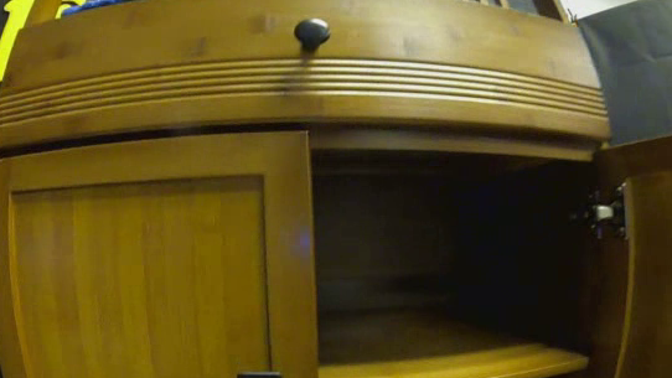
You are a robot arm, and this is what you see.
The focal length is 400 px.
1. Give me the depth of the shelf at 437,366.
30.9 centimetres
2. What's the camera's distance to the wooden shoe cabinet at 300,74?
29.3 centimetres
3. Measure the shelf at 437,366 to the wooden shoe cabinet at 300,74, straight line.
29.9 centimetres
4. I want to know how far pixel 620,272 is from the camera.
26.6 centimetres
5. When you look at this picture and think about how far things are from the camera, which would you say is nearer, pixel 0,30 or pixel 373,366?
Pixel 373,366
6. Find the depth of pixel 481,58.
31.3 centimetres
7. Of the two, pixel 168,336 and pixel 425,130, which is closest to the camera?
Pixel 168,336
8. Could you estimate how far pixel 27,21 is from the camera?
29.3 centimetres
